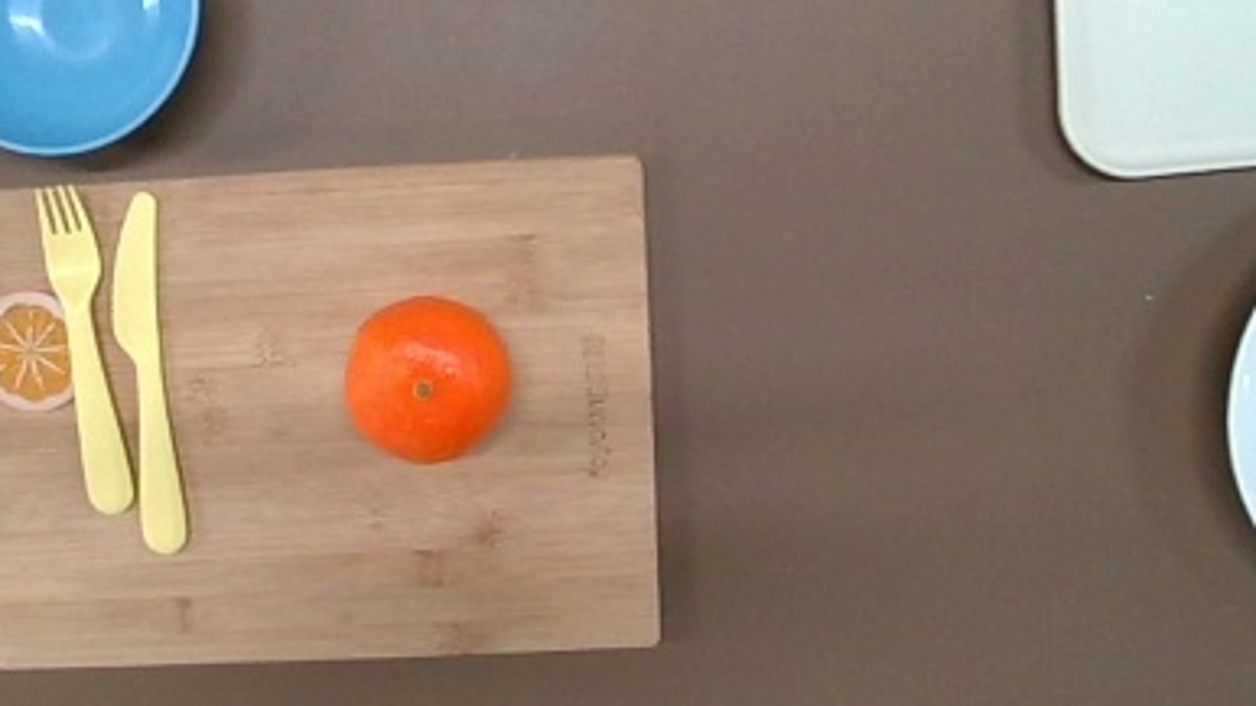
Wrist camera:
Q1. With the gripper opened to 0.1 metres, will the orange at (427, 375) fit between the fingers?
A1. yes

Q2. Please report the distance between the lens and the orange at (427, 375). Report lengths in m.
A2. around 0.539 metres

